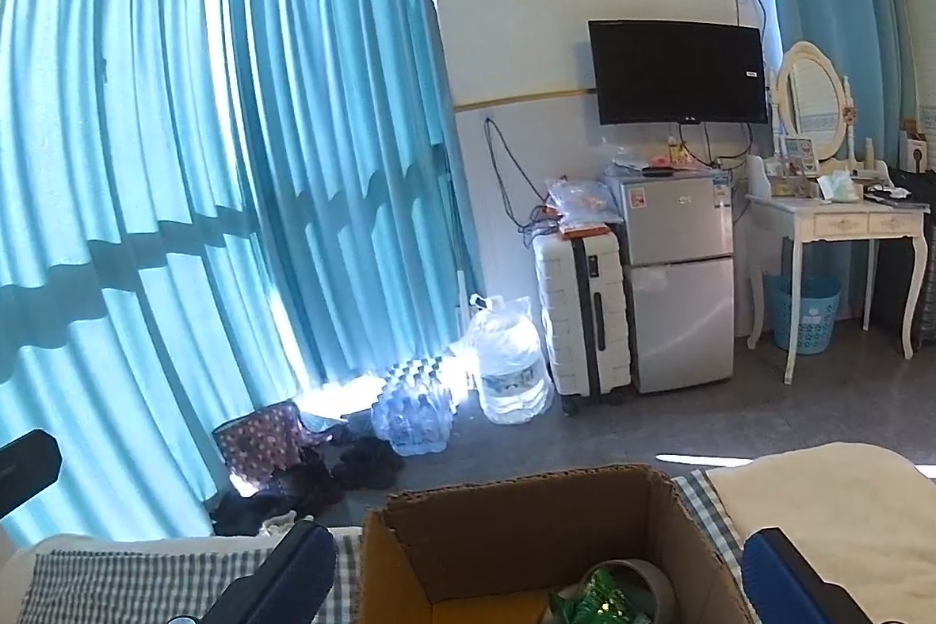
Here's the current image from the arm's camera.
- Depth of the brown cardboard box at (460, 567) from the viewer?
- 1.3 feet
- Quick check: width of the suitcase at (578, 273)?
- 1.0 feet
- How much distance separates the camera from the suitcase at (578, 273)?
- 5.2 feet
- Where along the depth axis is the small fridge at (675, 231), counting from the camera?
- 5.1 feet
